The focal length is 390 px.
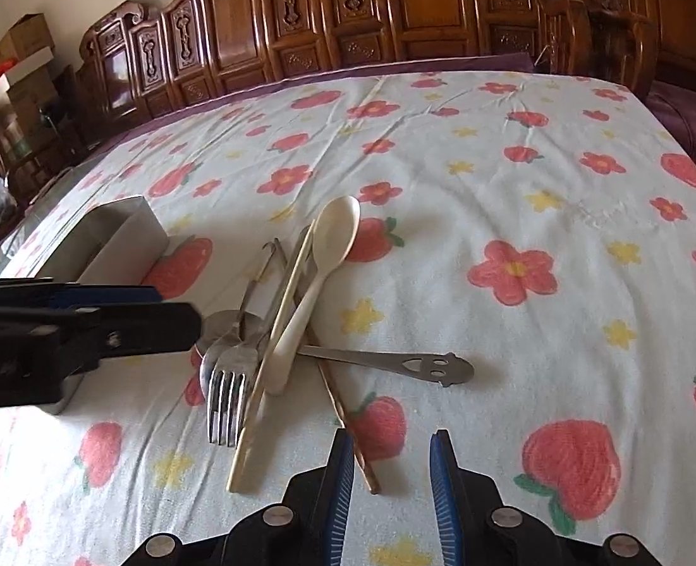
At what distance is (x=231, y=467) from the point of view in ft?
0.584

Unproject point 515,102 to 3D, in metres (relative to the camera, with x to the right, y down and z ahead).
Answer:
(0.201, -0.238, 0.425)

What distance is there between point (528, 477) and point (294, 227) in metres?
0.245

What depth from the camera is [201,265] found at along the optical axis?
31.1 cm

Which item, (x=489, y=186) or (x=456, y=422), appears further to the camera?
(x=489, y=186)

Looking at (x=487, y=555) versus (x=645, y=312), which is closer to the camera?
(x=487, y=555)

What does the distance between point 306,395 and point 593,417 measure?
0.146 metres

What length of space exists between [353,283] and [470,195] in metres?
0.121

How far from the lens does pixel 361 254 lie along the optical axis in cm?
26.7

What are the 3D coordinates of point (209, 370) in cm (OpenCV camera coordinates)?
(-7.9, 4.6, 20.6)

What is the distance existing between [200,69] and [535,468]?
166.9cm

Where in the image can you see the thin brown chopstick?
[344,420]

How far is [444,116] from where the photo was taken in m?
0.415

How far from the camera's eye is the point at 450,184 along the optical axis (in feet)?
1.005

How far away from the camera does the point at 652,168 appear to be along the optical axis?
0.928 ft

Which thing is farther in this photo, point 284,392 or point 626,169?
point 626,169

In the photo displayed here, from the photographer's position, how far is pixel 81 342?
95mm

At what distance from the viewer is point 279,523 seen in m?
0.071
